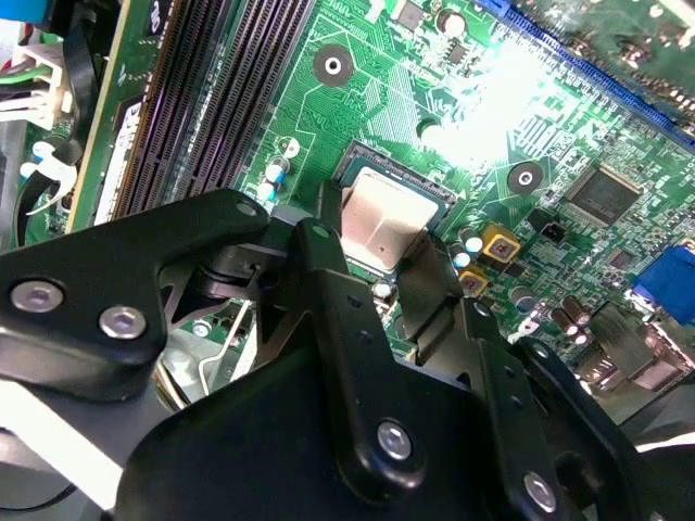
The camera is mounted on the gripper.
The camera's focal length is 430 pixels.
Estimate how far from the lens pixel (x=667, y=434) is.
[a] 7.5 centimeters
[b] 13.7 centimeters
b
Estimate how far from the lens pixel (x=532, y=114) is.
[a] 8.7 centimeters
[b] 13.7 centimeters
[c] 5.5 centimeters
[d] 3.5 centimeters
b
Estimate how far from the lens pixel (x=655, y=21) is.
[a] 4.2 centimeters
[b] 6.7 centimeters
b
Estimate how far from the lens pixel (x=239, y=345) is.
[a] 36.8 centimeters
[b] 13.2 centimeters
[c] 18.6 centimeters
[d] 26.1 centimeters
c
